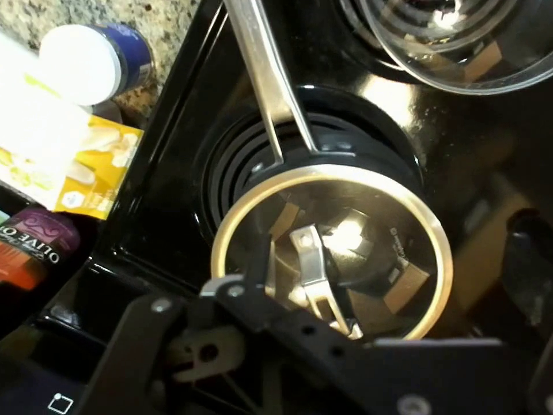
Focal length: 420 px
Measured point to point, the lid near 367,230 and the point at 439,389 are 33.9 centimetres apart.
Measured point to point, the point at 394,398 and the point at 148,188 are 41.4 centimetres apart.
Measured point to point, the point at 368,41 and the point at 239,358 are 31.1 centimetres apart.
